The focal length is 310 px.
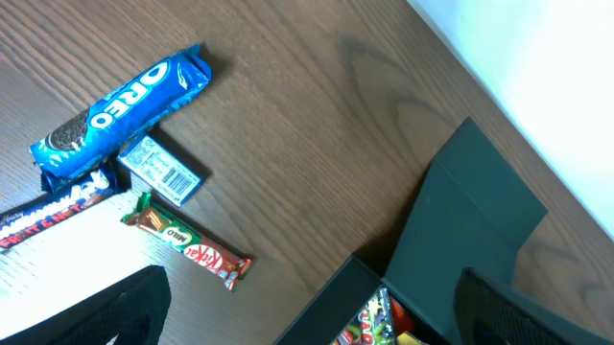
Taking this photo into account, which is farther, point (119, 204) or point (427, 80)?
point (427, 80)

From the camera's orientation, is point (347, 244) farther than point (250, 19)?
Yes

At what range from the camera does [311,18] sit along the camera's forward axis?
36.0 centimetres

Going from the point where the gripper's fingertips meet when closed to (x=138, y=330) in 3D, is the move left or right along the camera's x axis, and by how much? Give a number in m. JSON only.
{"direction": "left", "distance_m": 0.045}

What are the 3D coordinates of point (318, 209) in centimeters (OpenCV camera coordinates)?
(1.2, 4.5, 38.0)

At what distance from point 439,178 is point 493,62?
162 millimetres

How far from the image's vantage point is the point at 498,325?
7.4 cm

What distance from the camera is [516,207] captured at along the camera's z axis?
44.8 centimetres

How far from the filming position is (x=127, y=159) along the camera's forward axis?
305mm

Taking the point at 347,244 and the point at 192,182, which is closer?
the point at 192,182

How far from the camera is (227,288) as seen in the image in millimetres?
362

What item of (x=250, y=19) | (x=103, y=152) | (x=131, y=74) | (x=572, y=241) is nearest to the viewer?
(x=103, y=152)

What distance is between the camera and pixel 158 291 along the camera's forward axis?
0.297ft

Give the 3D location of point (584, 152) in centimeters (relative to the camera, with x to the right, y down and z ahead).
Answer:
(36.8, -2.7, 41.1)

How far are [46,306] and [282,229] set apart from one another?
256mm

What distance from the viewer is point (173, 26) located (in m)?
0.326

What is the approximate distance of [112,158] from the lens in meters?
0.320

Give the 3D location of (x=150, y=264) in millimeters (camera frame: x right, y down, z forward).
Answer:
(-174, 100, 340)

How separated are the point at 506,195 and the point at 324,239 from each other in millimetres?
272

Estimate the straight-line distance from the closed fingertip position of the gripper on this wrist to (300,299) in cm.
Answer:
31.4

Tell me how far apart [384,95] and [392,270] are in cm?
20.9

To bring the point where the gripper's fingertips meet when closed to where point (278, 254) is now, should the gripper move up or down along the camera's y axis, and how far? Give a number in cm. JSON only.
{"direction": "down", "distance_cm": 6.4}

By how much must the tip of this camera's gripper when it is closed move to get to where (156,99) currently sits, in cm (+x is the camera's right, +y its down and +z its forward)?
(-14.3, -10.3, 19.8)

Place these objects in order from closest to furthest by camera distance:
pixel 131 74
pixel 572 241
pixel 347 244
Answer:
pixel 131 74 < pixel 347 244 < pixel 572 241

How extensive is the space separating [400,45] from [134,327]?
0.400 m

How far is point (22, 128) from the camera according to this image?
0.990ft

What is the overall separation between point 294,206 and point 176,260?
0.145 meters
